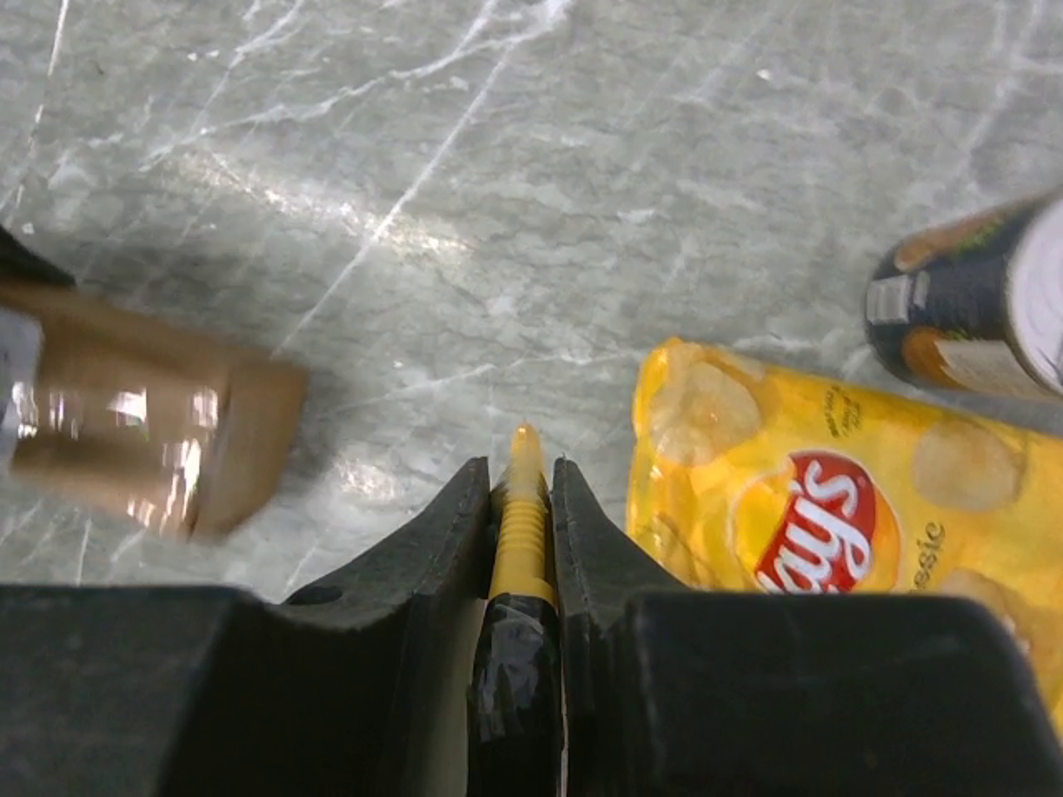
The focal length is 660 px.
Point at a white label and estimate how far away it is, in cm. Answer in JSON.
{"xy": [887, 294], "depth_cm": 27.6}
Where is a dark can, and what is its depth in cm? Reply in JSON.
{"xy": [965, 298], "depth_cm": 21.8}
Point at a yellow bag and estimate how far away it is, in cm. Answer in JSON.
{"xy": [781, 480], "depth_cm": 27.2}
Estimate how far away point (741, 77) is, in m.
0.30
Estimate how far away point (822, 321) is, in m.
0.30
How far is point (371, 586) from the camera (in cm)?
7.7
